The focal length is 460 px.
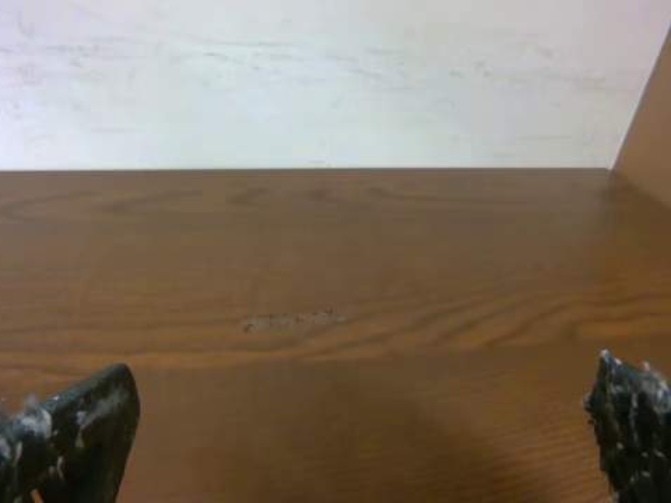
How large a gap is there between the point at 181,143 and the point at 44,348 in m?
0.30

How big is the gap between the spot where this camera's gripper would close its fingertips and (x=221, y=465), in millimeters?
194

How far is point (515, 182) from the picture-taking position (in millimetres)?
614

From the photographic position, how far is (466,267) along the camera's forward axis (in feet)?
1.42

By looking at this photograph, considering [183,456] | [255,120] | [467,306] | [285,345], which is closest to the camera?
[183,456]

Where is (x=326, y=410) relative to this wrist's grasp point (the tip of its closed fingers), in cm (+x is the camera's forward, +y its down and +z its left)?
(19.4, 6.7, 0.9)

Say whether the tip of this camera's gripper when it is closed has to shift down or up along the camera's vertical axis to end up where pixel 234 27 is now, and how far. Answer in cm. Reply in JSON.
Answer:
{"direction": "up", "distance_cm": 27.8}

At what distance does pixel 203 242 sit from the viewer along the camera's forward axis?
0.45 metres

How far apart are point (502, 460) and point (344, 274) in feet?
0.67

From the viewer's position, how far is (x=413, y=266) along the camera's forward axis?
431 mm

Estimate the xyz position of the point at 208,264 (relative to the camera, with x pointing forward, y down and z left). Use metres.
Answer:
(0.418, 0.012, 0.114)

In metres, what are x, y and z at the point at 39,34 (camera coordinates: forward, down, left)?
(0.471, -0.222, 0.301)

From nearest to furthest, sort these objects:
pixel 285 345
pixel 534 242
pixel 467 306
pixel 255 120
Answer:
pixel 285 345
pixel 467 306
pixel 534 242
pixel 255 120

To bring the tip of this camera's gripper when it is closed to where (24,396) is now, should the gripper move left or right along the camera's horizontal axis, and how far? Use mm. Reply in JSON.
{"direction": "left", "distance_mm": 199}

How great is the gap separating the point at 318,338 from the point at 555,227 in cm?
32.8

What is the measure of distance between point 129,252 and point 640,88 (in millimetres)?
698

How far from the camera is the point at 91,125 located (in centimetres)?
52.5

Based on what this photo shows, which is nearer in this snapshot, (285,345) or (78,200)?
(285,345)

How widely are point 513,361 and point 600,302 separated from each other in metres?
0.13

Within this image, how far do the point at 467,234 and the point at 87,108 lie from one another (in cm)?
44.4

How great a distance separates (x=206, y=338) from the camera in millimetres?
339

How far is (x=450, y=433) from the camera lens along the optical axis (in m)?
0.28

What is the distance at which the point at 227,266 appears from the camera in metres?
0.42

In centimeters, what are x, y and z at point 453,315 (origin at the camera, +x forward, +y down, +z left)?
(37.3, 5.3, -9.8)

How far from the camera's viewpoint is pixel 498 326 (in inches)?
14.31

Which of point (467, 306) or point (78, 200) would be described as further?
point (78, 200)

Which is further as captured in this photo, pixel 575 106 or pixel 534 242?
pixel 575 106
